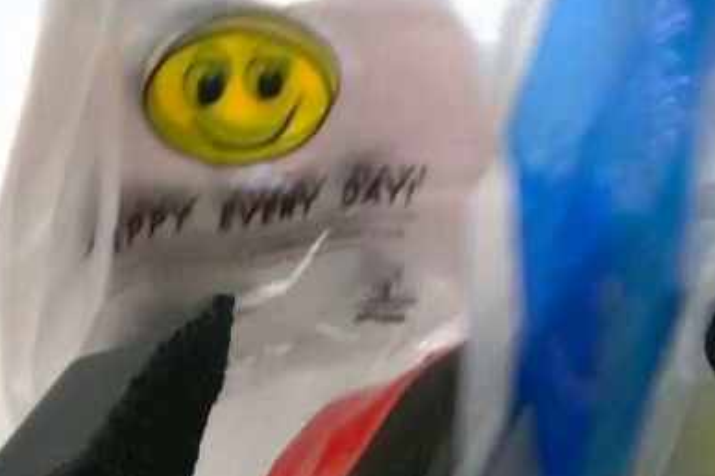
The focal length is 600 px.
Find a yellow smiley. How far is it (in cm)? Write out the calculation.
Location: (241, 91)
Edges: (145, 89), (337, 89)
Apparent span = 337 - 145 = 192 px
True span ~ 10.9 cm
Distance from the camera = focal length * true span / apparent span = 600 * 10.9 / 192 = 34.1 cm
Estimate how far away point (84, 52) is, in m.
0.26
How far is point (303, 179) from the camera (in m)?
0.39
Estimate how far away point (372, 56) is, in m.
0.36
